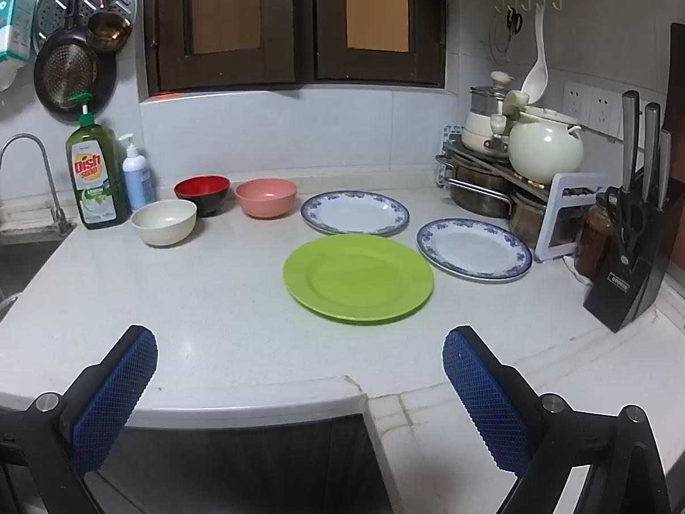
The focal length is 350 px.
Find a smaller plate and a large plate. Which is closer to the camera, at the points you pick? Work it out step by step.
Smaller plate: at (340, 211), depth ≈ 71.3 cm
Large plate: at (352, 278), depth ≈ 49.9 cm
Compare the depths: 49.9 < 71.3
Closer: large plate
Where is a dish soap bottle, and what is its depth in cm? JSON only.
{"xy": [98, 193], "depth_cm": 62.9}
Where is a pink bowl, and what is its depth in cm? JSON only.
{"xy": [252, 201], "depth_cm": 64.8}
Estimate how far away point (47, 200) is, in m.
0.715
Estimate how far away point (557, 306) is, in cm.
40.5
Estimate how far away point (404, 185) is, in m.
0.834
